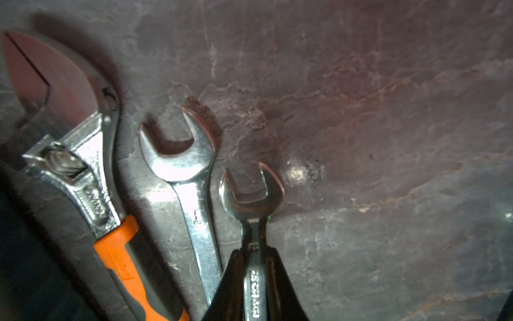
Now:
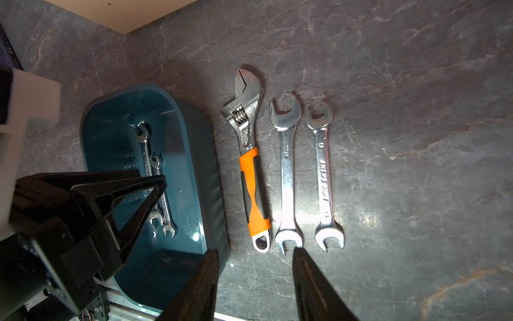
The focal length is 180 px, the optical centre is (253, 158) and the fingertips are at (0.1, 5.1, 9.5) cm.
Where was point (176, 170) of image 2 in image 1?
out of view
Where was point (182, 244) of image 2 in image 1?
out of view
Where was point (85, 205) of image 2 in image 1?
out of view
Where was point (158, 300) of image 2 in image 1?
out of view
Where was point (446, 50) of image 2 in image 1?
[471, 36]
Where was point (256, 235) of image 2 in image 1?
out of view
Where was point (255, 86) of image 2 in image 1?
[79, 90]
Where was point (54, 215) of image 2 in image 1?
out of view
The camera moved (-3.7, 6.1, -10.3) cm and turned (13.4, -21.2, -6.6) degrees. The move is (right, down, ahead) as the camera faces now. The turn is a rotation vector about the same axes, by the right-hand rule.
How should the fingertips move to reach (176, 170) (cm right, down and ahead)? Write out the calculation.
Same point in image 1: out of view, so can't triangulate
Depth: about 26.3 cm
Right of the camera = (x - centre x) * depth / focal length = (176 - 253) * 26.3 / 180 = -11.3 cm
Down from the camera = (y - centre y) * depth / focal length = (170 - 158) * 26.3 / 180 = 1.8 cm
Offset = (right, down, depth) - fingertips = (-11.3, 1.8, 26.3) - (0.1, 5.1, 9.5) = (-11.4, -3.3, 16.8) cm
If I closed now, would that point be between the fingertips? no
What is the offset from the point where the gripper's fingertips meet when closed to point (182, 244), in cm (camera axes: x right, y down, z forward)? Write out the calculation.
Same point in image 1: out of view, so can't triangulate
Depth: about 27.9 cm
Right of the camera: about -11.1 cm
Down from the camera: about 12.5 cm
Offset = (right, down, depth) - fingertips = (-11.1, 12.5, 27.9) - (0.1, 5.1, 9.5) = (-11.2, 7.4, 18.4) cm
If I closed now, would that point be between the fingertips? no
